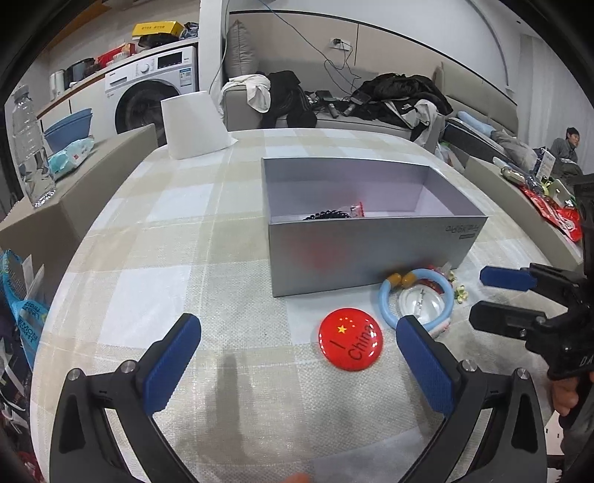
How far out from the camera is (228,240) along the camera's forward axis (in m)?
0.200

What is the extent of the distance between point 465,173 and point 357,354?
0.532m

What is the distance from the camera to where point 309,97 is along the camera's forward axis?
120.3 centimetres

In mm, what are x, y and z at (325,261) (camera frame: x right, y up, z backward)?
(17, -5, -140)

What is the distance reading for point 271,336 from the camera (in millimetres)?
137

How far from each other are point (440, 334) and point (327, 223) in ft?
0.390

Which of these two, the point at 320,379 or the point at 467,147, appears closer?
the point at 320,379

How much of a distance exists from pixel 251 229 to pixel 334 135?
1.278 ft

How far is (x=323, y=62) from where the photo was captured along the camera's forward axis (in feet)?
4.034

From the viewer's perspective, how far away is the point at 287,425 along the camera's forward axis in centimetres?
9.7

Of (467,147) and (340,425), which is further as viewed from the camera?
(467,147)

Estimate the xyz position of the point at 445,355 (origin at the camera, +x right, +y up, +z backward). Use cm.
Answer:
(5.8, -3.9, -6.9)

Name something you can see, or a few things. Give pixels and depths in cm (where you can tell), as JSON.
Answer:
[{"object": "white paper roll", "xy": [195, 125], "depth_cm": 32.4}, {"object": "worktop", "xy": [167, 242], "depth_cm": 19.4}, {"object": "clear water bottle", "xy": [32, 149]}, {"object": "light blue ring", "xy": [416, 297]}, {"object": "open grey box", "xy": [371, 238], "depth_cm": 13.3}, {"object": "grey sofa", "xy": [365, 126], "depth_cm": 108.6}]

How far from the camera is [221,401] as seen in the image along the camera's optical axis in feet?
0.339

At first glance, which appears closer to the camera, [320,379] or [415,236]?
[320,379]

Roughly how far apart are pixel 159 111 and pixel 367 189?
1.365m

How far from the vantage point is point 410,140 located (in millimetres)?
1176

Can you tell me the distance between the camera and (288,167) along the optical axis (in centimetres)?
19.0
